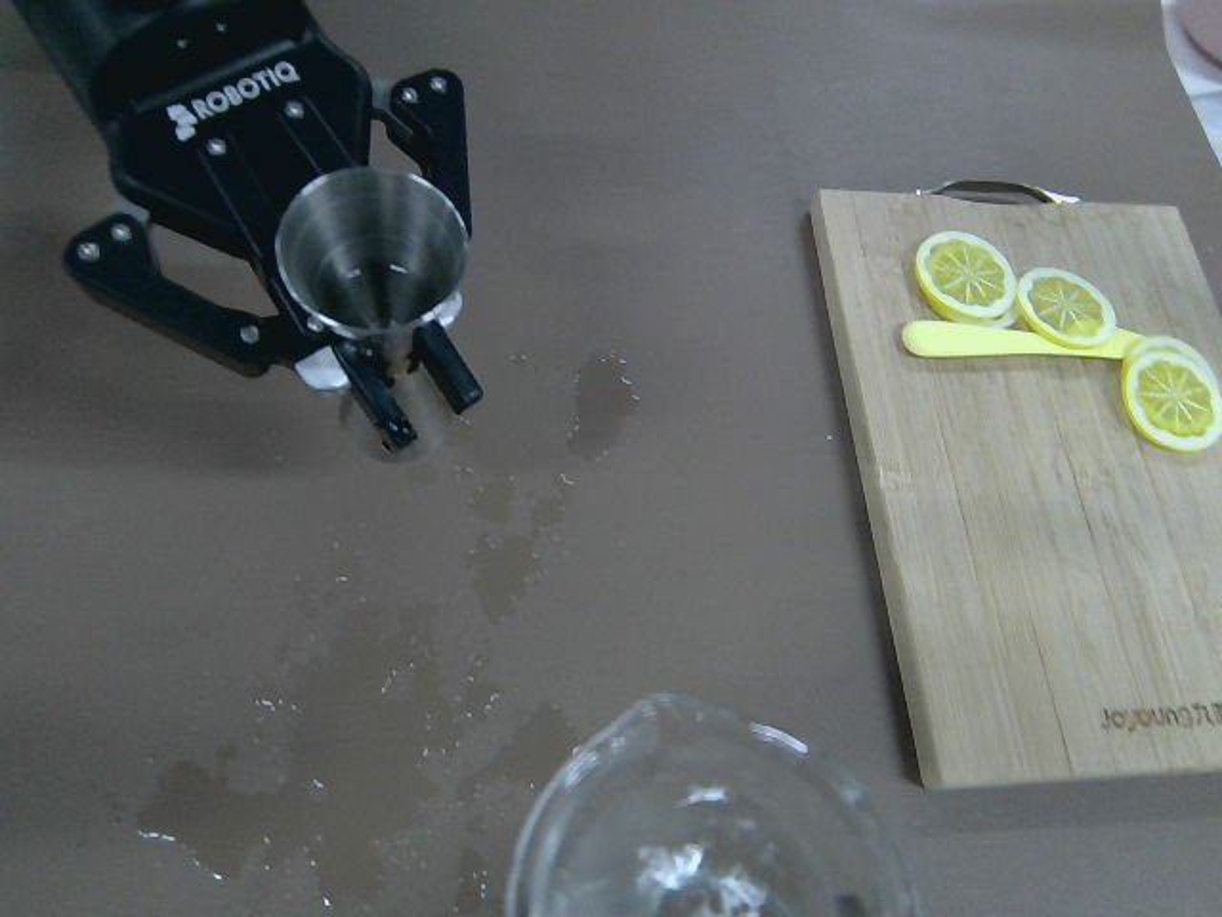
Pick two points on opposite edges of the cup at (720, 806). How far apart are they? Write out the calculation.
Actual size ≈ 14.7 cm
Edges: (533, 806), (869, 806)
Size in pixels = 869 - 533 = 336 px
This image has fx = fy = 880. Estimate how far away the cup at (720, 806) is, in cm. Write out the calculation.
Distance from the camera = focal length × actual size / size in pixels = 880 × 14.7 / 336 = 38.5 cm
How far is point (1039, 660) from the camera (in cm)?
41.1
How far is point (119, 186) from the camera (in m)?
0.257
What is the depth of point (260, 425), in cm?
42.5
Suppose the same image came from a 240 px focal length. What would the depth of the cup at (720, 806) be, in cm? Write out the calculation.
Distance from the camera = focal length × actual size / size in pixels = 240 × 14.7 / 336 = 10.5 cm
